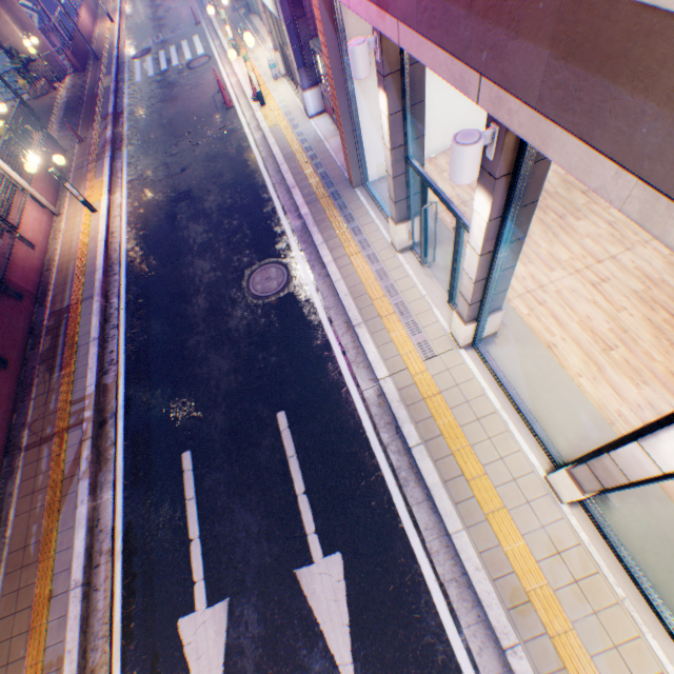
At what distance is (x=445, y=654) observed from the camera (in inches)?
183

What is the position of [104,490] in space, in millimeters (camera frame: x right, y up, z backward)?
(-4764, -3144, -6914)

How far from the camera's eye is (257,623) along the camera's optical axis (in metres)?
5.27

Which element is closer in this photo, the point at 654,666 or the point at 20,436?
the point at 654,666

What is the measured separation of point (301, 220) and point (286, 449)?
6400 millimetres

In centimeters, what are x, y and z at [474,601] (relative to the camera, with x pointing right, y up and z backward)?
(197, -380, -483)

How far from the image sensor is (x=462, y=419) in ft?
19.4

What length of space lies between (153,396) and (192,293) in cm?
297

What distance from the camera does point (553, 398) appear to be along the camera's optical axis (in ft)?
18.9

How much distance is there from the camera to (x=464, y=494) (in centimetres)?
534

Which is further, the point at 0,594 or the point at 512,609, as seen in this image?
the point at 0,594

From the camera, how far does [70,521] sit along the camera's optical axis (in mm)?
6531

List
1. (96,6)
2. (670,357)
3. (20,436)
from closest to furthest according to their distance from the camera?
(670,357) → (20,436) → (96,6)

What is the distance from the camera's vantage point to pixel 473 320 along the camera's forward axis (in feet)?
19.2

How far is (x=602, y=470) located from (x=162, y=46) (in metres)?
28.7

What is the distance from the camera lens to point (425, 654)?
4.68 m

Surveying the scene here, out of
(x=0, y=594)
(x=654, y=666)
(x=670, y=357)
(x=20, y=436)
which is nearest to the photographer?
(x=654, y=666)

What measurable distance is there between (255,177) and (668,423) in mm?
11871

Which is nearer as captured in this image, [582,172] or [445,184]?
[582,172]

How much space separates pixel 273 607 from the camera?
210 inches

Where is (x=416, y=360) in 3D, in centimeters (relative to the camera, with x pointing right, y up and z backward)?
(157, -47, -664)

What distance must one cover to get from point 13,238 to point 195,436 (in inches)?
362

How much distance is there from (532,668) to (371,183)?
10.2 meters
